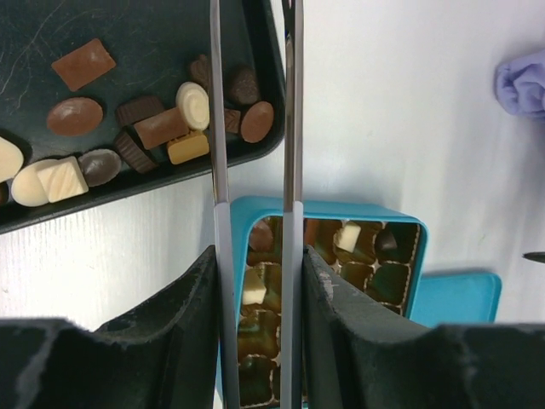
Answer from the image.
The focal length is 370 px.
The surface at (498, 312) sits 19.9 inches from the camera.
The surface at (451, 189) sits 16.7 inches from the camera.
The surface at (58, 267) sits 11.1 inches from the camera.
